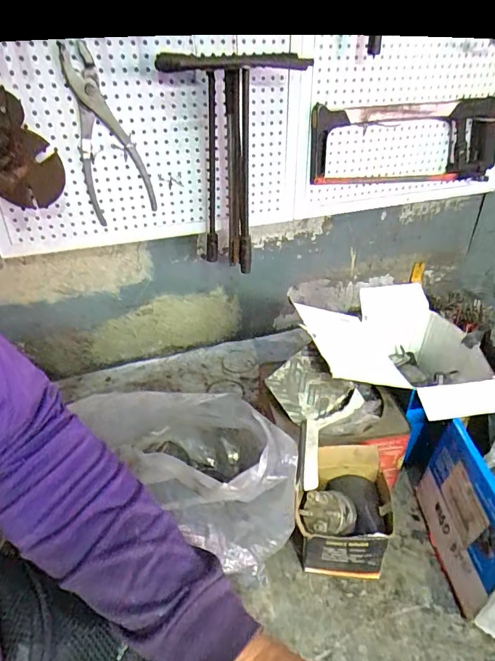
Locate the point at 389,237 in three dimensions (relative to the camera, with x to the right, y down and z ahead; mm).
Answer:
(314, -207, 981)

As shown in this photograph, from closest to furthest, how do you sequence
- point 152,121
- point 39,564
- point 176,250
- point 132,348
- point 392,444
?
1. point 39,564
2. point 392,444
3. point 152,121
4. point 176,250
5. point 132,348

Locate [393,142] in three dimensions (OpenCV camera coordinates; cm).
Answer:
(26.4, -33.9, 79.8)

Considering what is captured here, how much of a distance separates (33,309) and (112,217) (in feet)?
0.793

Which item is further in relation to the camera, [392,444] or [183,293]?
[183,293]

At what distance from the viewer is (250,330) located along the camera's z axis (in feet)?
3.157

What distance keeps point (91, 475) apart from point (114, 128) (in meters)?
0.518

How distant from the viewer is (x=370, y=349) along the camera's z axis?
0.756m

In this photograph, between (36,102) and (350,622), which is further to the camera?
(36,102)

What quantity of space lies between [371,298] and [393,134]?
0.304m

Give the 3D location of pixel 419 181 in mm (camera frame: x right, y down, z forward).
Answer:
(338, -292, 869)

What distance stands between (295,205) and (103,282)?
0.382 metres

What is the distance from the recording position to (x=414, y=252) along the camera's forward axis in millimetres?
1038

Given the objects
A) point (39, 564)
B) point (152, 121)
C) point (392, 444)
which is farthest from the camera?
point (152, 121)

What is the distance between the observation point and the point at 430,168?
0.897 m

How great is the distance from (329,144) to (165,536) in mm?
698

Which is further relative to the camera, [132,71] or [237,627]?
[132,71]

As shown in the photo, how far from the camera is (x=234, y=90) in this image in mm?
609

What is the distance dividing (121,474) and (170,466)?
0.039 meters

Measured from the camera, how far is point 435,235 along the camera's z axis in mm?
1025

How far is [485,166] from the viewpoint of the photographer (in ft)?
2.908

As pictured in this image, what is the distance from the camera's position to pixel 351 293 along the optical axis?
1019mm

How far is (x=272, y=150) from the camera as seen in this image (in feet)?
2.474
